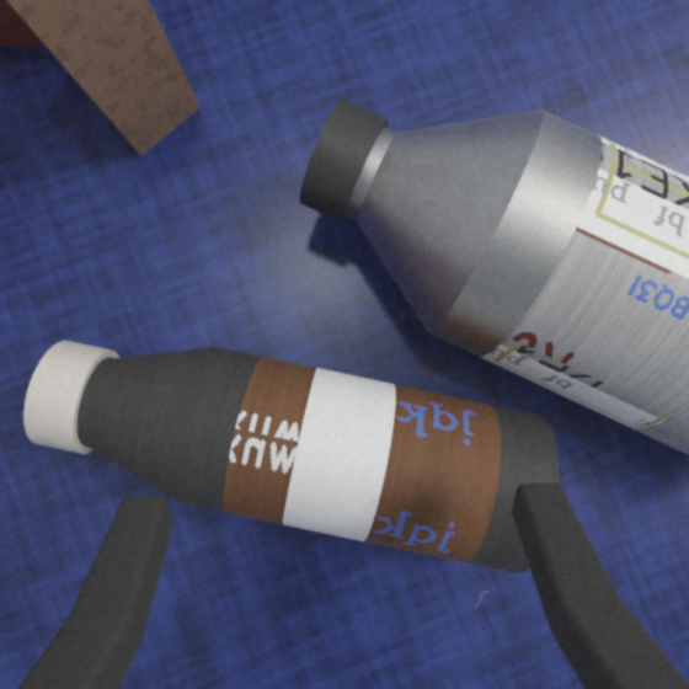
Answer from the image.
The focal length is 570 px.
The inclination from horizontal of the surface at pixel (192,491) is 45°.
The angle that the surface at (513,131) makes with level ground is 44°.
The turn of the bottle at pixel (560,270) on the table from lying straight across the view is 25°.
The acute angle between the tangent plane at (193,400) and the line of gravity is 69°.
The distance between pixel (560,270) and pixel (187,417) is 95 mm.
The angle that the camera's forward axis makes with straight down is 3°.
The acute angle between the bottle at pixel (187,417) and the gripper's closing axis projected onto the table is 14°.
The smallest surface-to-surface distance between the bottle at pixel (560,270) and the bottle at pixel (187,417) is 8 mm.
